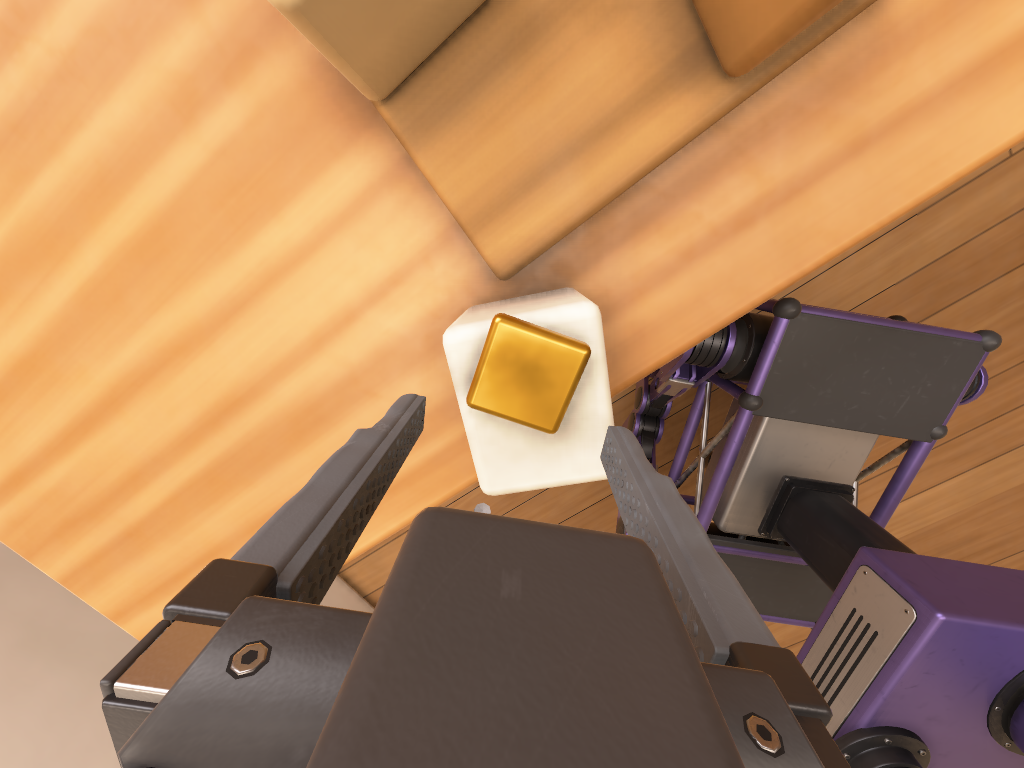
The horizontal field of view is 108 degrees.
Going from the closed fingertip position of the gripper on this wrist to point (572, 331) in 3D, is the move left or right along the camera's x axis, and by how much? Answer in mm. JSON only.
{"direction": "right", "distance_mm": 27}

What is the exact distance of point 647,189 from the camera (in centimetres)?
23.6

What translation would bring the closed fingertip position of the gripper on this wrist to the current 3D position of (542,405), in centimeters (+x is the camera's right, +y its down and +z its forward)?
(1.3, -0.9, 1.0)

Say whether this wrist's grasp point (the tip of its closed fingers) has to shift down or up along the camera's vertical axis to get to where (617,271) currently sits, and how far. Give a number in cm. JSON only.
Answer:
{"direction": "up", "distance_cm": 9.6}

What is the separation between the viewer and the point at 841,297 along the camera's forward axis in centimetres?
101.7

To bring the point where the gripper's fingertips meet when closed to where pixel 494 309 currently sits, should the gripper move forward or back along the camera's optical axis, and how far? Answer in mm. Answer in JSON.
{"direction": "forward", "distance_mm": 46}

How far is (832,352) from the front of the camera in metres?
0.561

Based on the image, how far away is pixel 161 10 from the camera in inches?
8.45

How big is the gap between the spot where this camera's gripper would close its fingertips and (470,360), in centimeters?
4.1

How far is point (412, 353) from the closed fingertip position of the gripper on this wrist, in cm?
13.9

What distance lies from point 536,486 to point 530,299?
4.30 inches

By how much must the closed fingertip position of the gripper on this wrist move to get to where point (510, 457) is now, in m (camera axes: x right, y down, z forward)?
(-0.002, 0.020, 0.033)

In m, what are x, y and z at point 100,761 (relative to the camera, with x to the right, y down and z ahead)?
(-0.803, 0.737, 0.729)

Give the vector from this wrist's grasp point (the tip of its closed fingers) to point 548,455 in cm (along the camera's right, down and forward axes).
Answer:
(1.8, 1.9, 3.2)

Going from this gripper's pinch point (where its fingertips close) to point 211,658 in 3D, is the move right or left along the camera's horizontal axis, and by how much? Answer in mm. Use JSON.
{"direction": "left", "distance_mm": 39}

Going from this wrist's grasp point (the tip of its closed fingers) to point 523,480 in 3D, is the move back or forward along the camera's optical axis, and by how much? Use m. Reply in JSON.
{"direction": "forward", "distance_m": 0.037}

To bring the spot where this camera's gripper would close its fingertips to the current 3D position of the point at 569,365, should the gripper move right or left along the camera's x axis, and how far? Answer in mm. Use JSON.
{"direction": "right", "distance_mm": 25}

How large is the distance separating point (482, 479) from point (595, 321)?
104 mm

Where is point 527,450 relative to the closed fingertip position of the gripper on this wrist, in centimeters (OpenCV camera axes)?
(0.7, 1.6, 3.1)

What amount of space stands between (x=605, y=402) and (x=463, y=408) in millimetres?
73
